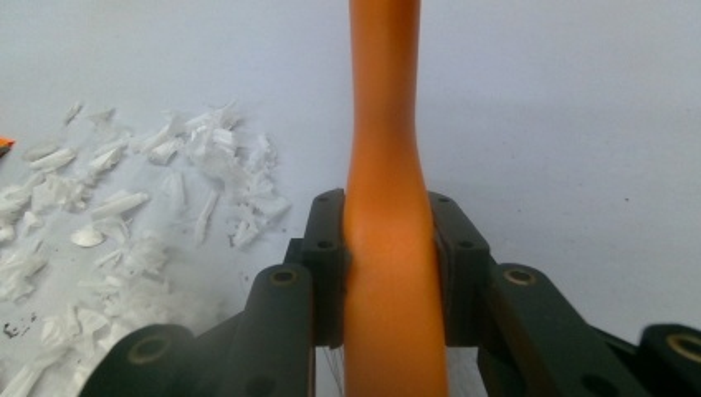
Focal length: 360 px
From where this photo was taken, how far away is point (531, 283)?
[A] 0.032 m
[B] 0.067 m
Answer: [B] 0.067 m
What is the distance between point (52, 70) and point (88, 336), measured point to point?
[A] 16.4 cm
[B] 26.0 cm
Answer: [B] 26.0 cm
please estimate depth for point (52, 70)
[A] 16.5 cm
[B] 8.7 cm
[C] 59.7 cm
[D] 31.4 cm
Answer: [D] 31.4 cm
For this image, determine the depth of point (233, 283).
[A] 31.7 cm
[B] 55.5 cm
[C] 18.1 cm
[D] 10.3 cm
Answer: [C] 18.1 cm
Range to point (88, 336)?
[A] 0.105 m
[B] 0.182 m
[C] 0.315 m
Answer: [B] 0.182 m
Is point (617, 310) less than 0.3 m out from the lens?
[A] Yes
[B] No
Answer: [A] Yes
